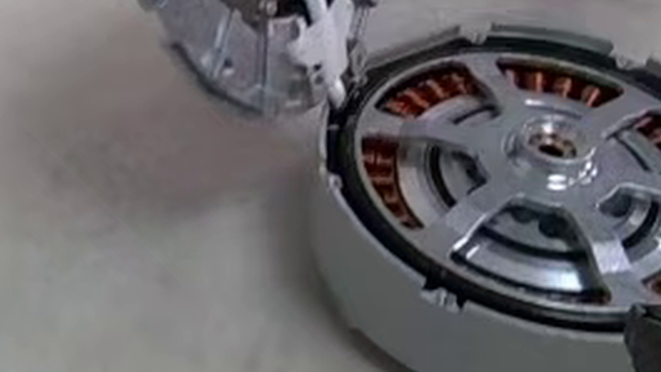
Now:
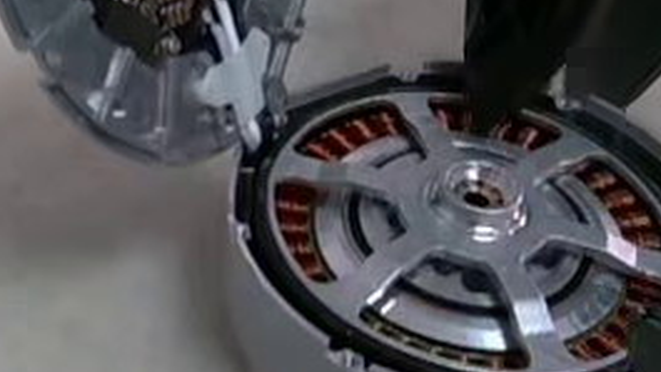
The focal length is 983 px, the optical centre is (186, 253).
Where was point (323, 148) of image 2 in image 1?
[400, 106]
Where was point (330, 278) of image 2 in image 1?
[418, 225]
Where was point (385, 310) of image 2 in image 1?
[470, 255]
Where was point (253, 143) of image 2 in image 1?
[338, 101]
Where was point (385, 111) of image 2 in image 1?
[455, 71]
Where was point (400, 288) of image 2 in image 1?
[483, 234]
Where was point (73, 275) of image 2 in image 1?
[165, 227]
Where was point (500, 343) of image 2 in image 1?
[577, 284]
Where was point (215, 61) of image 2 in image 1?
[307, 23]
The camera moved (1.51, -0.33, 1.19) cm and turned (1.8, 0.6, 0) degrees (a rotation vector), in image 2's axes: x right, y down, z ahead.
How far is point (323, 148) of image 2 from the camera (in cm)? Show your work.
Match in image 1: (400, 106)
Lens distortion: small
With the camera's turn undone = (400, 106) rotated by (-1.8, -0.6, 0) degrees = (388, 138)
Parallax in x = 388 - 323 = 65 px
Pixels from centre = 388 - 186 = 202 px
Depth = (focal length * move right - pixels from centre * move ahead) / parallax = (983 * 1.51 - 202 * 1.19) / 65 = (1484.33 - 240.38) / 65 = 1243.95 / 65 = 19.1 cm
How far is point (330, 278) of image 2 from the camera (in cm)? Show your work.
Match in image 1: (418, 225)
Lens distortion: small
With the camera's turn undone = (418, 225) rotated by (-1.8, -0.6, 0) degrees = (407, 256)
Parallax in x = 407 - 330 = 77 px
Pixels from centre = 407 - 186 = 221 px
Depth = (focal length * move right - pixels from centre * move ahead) / parallax = (983 * 1.51 - 221 * 1.19) / 77 = (1484.33 - 262.99) / 77 = 1221.34 / 77 = 15.9 cm
